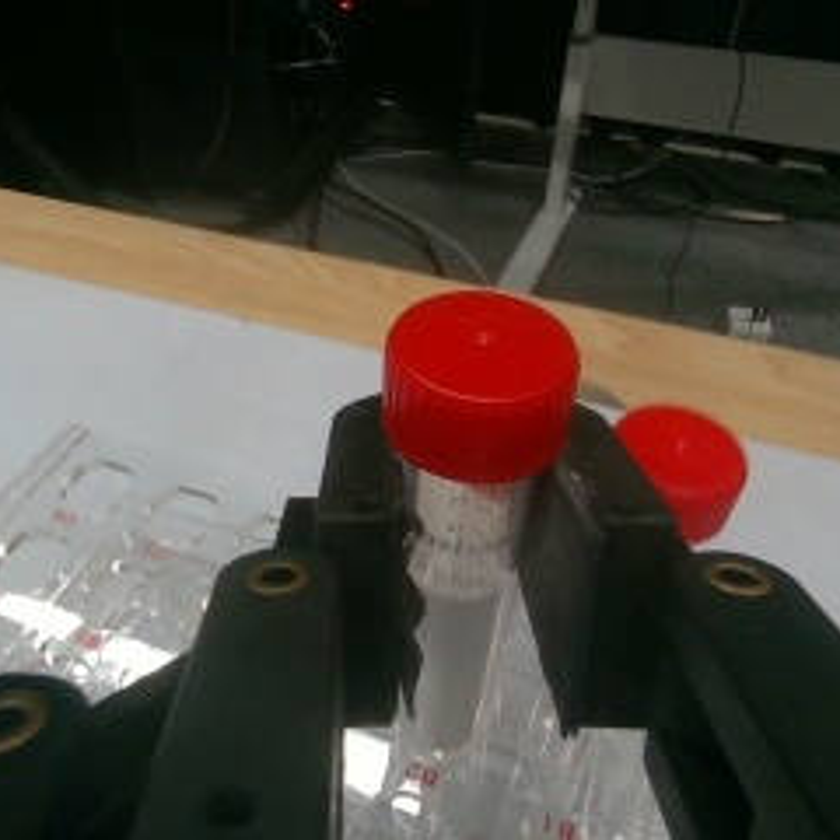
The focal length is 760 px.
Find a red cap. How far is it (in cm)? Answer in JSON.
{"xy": [477, 355], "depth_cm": 6.8}
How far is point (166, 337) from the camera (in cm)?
34.5
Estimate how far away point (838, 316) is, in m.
1.437
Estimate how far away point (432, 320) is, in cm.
7.2
